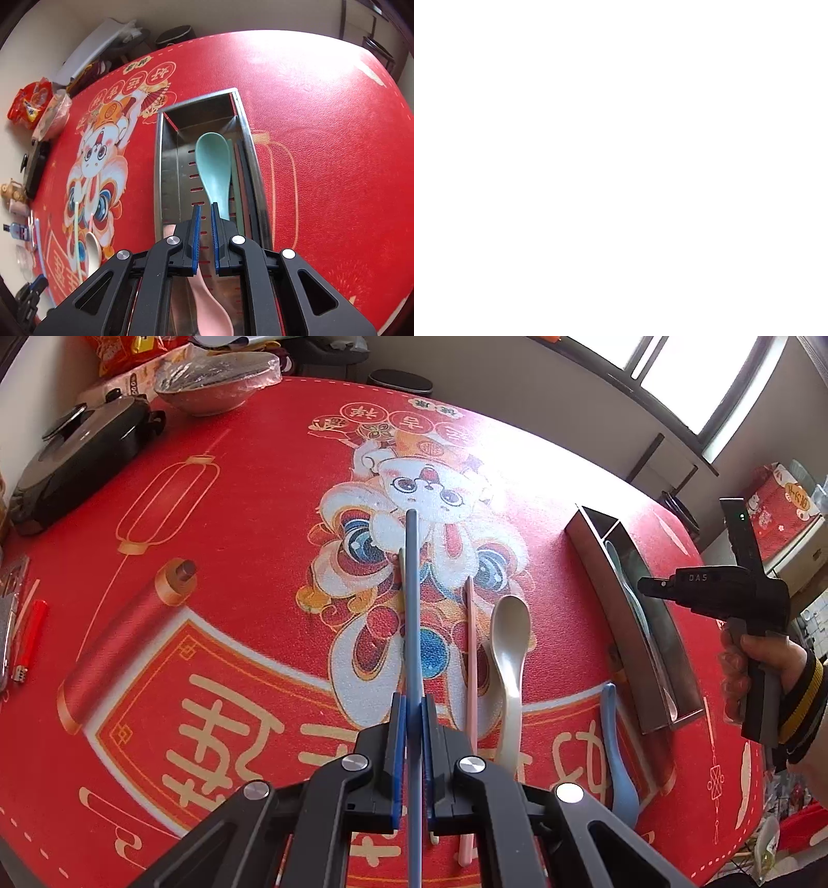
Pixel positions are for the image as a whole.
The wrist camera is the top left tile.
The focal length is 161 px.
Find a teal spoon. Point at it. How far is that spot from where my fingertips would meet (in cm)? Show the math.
Where the fingertips would meet: pixel (205, 215), depth ≈ 12.9 cm
Teal spoon: pixel (214, 163), depth ≈ 16.6 cm
Ahead = object depth - fingertip depth = 16.6 - 12.9 = 3.7 cm
Right of the fingertips ≈ 0.9 cm
Down from the fingertips ≈ -4.5 cm
Total distance = sqrt(ahead^2 + right^2 + down^2) = sqrt(3.7^2 + 0.9^2 + (-4.5)^2) = 5.9 cm
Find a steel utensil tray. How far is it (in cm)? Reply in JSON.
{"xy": [165, 165], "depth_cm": 16.2}
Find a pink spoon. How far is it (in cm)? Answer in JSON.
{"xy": [210, 305], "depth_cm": 11.5}
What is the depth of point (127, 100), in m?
0.28
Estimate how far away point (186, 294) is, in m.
0.13
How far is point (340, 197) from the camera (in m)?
0.12
